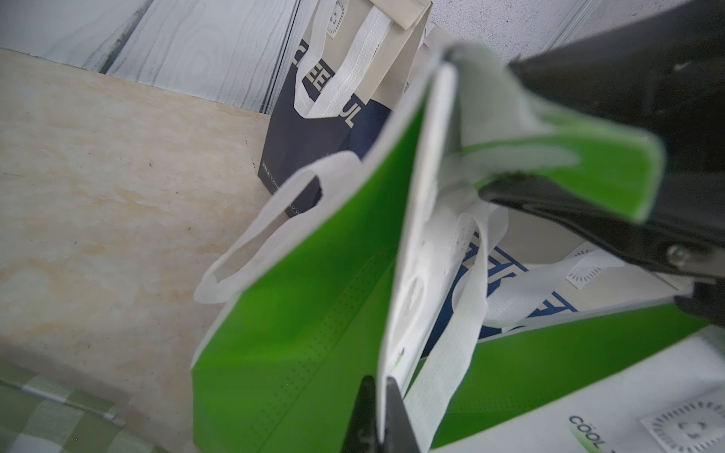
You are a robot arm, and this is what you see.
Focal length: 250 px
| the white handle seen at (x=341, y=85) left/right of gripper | Left. |
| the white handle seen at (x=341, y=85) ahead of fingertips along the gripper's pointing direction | 21.0 cm. |
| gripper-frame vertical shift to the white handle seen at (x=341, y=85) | 10.2 cm up. |
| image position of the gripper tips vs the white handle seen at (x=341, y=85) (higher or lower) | Lower. |
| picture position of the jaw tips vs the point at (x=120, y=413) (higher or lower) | Higher. |
